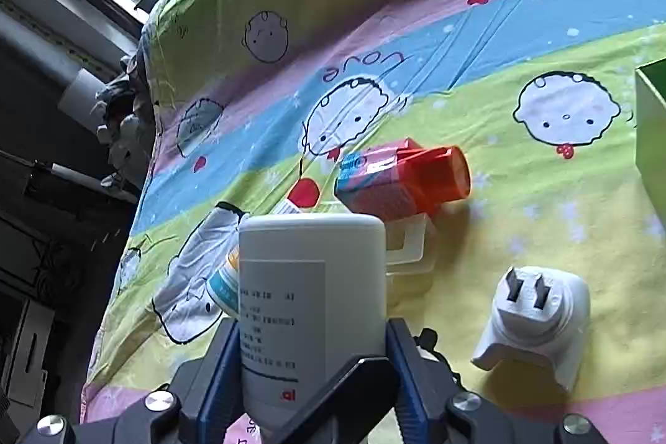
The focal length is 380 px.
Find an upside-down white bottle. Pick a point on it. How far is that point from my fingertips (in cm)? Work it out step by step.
Where the fingertips would meet: pixel (319, 338), depth ≈ 12.9 cm
Upside-down white bottle: pixel (312, 299), depth ≈ 9.5 cm
Forward = object depth - fingertip depth = 9.5 - 12.9 = -3.4 cm
Right of the fingertips ≈ -0.2 cm
Down from the fingertips ≈ -2.0 cm
Straight-line distance = √(forward² + right² + down²) = √((-3.4)² + (-0.2)² + (-2.0)²) = 3.9 cm
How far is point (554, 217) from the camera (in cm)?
19.1
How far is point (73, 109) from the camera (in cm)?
101.0
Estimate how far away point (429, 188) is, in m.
0.220
